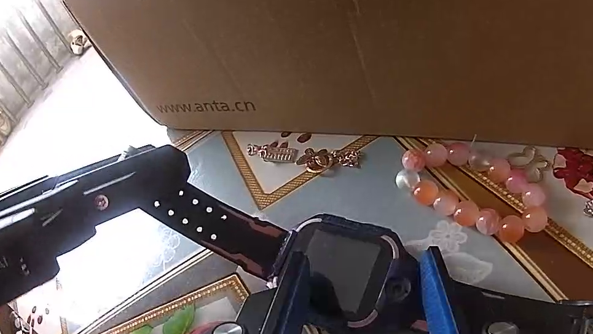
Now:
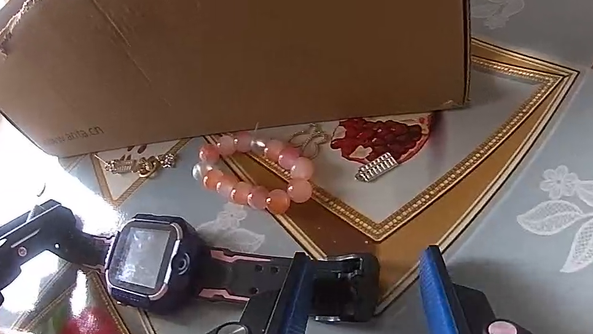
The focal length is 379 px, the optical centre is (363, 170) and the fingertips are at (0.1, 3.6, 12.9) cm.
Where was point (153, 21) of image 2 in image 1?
out of view
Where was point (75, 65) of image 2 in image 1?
[260, 22]
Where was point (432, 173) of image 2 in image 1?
out of view
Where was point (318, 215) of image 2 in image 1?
[549, 248]
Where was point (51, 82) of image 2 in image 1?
[208, 37]
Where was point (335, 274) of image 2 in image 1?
[572, 318]
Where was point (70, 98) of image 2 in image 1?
[228, 62]
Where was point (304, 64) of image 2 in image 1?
[563, 88]
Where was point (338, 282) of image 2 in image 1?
[573, 328]
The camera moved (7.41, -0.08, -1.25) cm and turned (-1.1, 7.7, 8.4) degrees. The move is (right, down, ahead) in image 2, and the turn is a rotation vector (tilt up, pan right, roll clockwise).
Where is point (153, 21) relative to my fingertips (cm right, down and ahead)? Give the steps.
Same point in image 1: out of view, so can't triangulate
Estimated depth ≈ 12.3 cm
Right of the camera ≈ -8.2 cm
Down from the camera ≈ -5.8 cm
From the fingertips = (right, down, depth) − fingertips = (-8.2, -5.8, 12.3) − (0.1, 3.6, 12.9) = (-8.3, -9.4, -0.6) cm
Would closing now pinch that exact spot? no
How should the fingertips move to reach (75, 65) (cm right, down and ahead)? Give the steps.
Same point in image 1: (260, 22)
Lens distortion: too large to triangulate
Estimated depth ≈ 14.0 cm
Right of the camera ≈ -14.0 cm
Down from the camera ≈ -5.1 cm
From the fingertips = (right, down, depth) − fingertips = (-14.0, -5.1, 14.0) − (0.1, 3.6, 12.9) = (-14.1, -8.7, 1.1) cm
Would closing now pinch that exact spot? no
